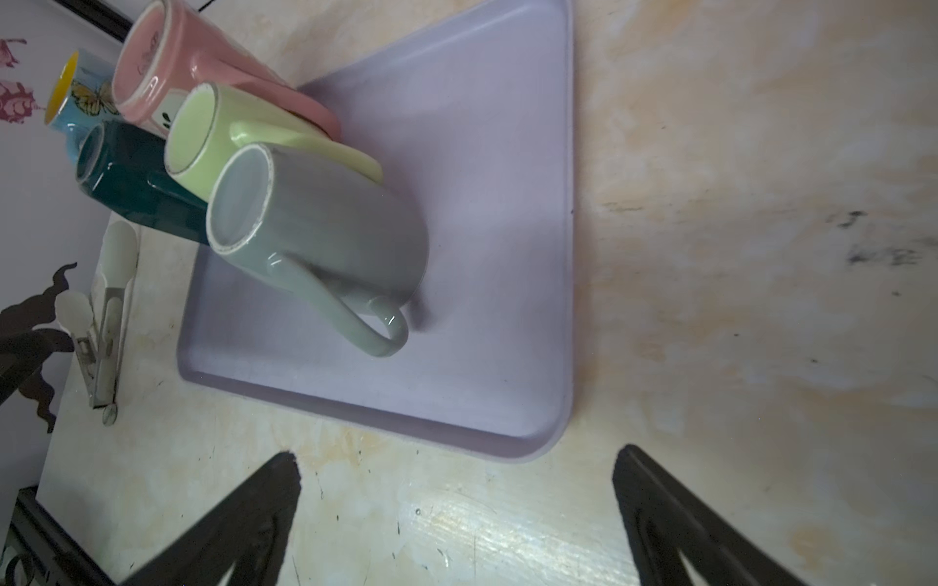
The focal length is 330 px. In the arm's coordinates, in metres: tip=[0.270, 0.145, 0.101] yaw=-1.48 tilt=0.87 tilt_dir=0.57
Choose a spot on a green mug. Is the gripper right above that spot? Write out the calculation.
Green mug: at (226, 118)
Spot straight below the gripper: (539, 432)
Gap right in the image ≈ -0.140 m
Gap up in the image ≈ 0.155 m
Image right, in the arm's axes = (cos(yaw), sin(yaw)) = (cos(-1.48), sin(-1.48)) = (0.091, -0.996)
Image up, in the arm's axes = (-sin(yaw), cos(yaw)) = (0.996, 0.091)
Move = gap right * image right + gap up * image up = -0.140 * (0.091, -0.996) + 0.155 * (0.996, 0.091) = (0.142, 0.154) m
New position = tip + move = (0.270, 0.145) + (0.142, 0.154) = (0.412, 0.299) m
Distance to move = sqrt(0.142^2 + 0.154^2) = 0.209 m
Lined up (within 0.02 m)? 0.209 >= 0.02, so no
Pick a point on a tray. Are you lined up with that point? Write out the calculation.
Tray: at (457, 104)
Spot straight below the gripper: (539, 432)
Gap right in the image ≈ -0.045 m
Gap up in the image ≈ 0.204 m
Image right, in the arm's axes = (cos(yaw), sin(yaw)) = (cos(-1.48), sin(-1.48)) = (0.091, -0.996)
Image up, in the arm's axes = (-sin(yaw), cos(yaw)) = (0.996, 0.091)
Move = gap right * image right + gap up * image up = -0.045 * (0.091, -0.996) + 0.204 * (0.996, 0.091) = (0.199, 0.063) m
New position = tip + move = (0.270, 0.145) + (0.199, 0.063) = (0.469, 0.208) m
Distance to move = sqrt(0.199^2 + 0.063^2) = 0.209 m
Lined up (within 0.02 m)? 0.209 >= 0.02, so no
